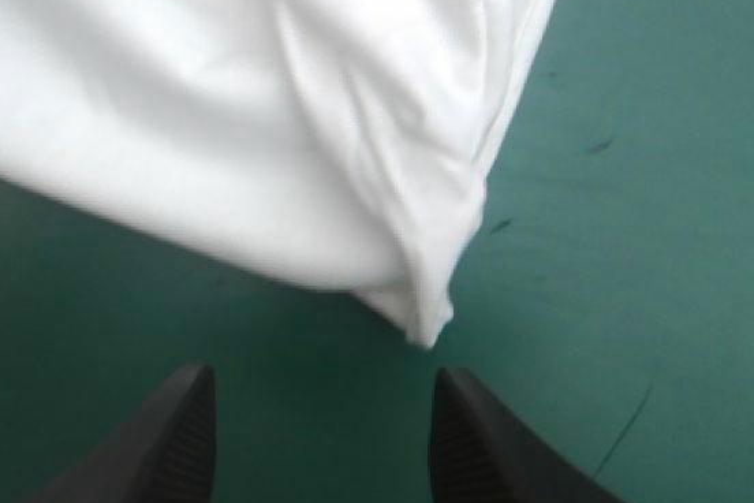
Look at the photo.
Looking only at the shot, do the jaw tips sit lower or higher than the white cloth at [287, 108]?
lower
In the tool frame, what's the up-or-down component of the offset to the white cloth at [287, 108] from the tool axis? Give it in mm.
43 mm up
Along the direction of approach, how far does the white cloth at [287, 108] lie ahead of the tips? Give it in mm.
72 mm
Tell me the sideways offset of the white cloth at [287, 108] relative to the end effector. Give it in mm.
9 mm left
